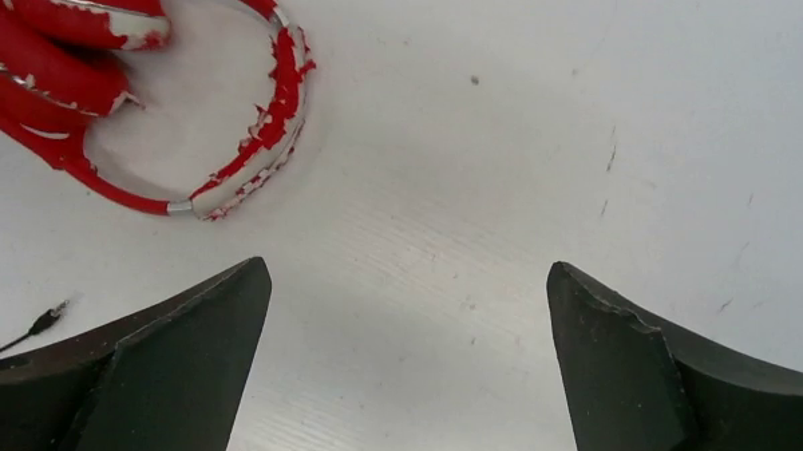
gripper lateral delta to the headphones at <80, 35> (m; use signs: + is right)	-0.19
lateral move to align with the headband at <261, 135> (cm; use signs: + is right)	-10
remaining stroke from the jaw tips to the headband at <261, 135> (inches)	6
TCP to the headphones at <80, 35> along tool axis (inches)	7
